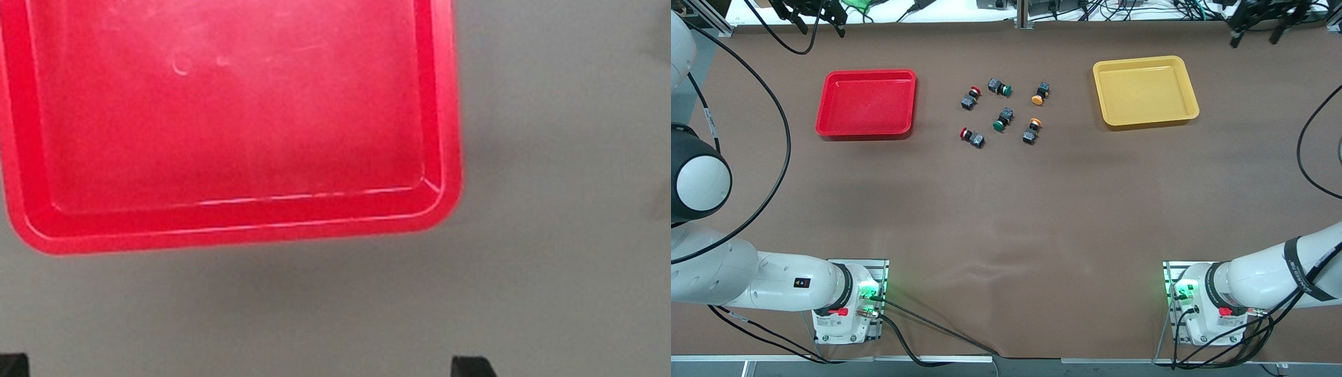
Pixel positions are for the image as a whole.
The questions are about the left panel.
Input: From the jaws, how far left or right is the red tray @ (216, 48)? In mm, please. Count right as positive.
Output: -43
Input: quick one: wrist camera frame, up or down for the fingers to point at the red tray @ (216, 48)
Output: up
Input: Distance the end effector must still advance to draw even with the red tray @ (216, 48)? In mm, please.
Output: 374
